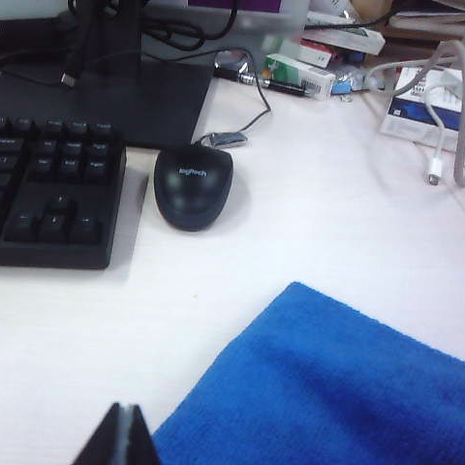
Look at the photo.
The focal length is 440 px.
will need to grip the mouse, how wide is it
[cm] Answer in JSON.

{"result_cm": 5.7}

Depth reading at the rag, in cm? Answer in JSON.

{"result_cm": 19.9}

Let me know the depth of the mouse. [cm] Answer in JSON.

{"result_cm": 31.8}

